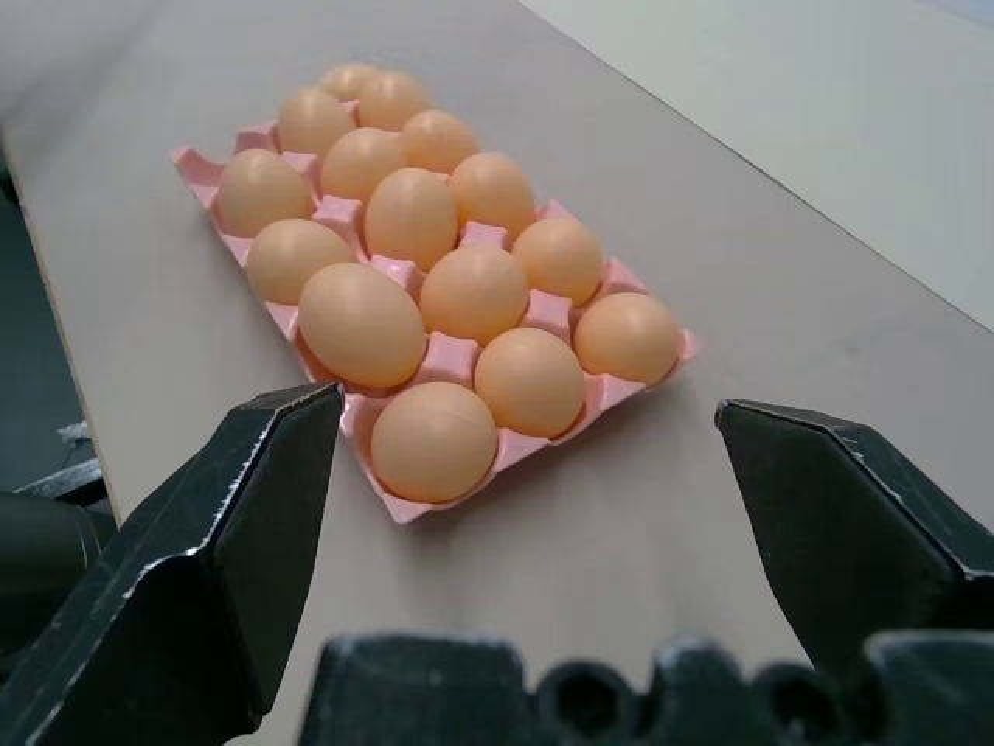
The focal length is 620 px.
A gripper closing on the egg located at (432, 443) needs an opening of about 4.2 centimeters.
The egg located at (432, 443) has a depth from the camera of 19.0 centimeters.
